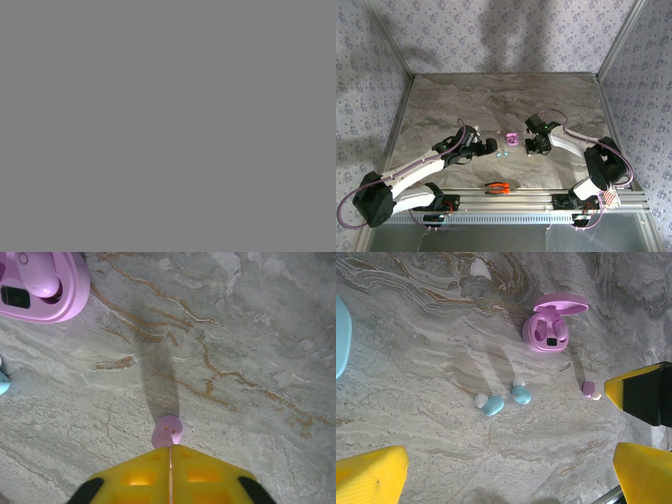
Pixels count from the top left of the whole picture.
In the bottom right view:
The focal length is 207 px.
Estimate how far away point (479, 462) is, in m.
0.19
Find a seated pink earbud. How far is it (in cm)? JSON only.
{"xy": [560, 331], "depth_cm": 22.1}
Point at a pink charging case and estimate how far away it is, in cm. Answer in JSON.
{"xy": [549, 331], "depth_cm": 21.8}
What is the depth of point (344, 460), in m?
0.08
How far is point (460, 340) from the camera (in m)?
0.18
